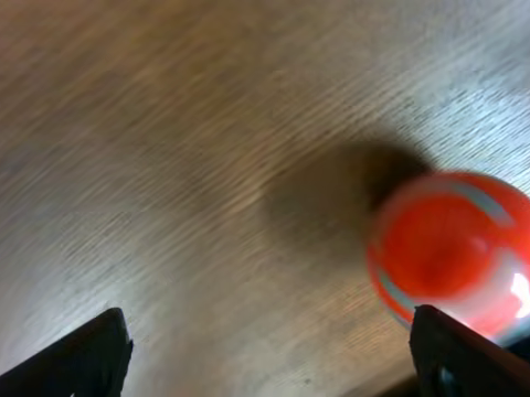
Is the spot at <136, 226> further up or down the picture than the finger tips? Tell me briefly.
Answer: In the picture, the spot at <136, 226> appears further up.
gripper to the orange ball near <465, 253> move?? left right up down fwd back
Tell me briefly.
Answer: Head 5.7 cm to the right, 1.2 cm up and 1.7 cm forward.
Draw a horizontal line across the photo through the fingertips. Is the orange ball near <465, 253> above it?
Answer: Yes.
